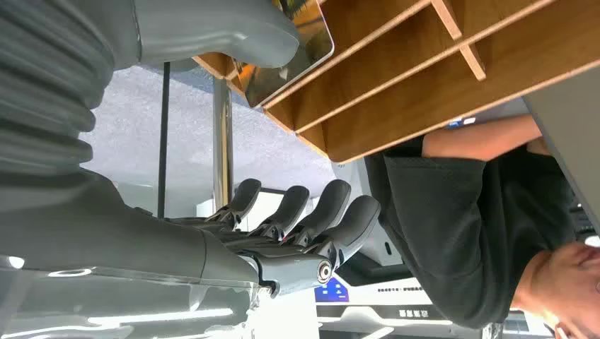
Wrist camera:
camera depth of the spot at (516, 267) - 21 in
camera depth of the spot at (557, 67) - 5 in
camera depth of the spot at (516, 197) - 23 in
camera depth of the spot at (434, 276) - 20 in
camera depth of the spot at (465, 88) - 6 in
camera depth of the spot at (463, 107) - 6 in
